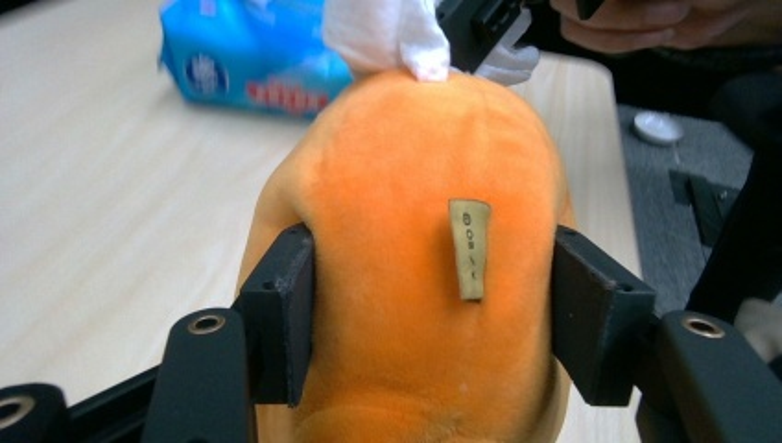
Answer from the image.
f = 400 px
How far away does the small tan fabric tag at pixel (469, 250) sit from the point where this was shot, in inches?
About 3.0 in.
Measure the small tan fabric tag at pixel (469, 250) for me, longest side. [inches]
About 0.8 in.
